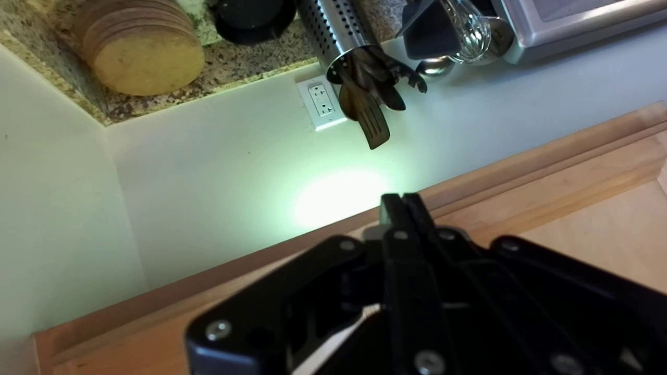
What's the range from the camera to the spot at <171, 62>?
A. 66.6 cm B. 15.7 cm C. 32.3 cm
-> A
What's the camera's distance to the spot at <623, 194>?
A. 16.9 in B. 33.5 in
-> A
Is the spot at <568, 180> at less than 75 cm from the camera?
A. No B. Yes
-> B
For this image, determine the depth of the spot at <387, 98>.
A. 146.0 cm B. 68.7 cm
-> B
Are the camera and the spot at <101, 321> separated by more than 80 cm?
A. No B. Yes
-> A
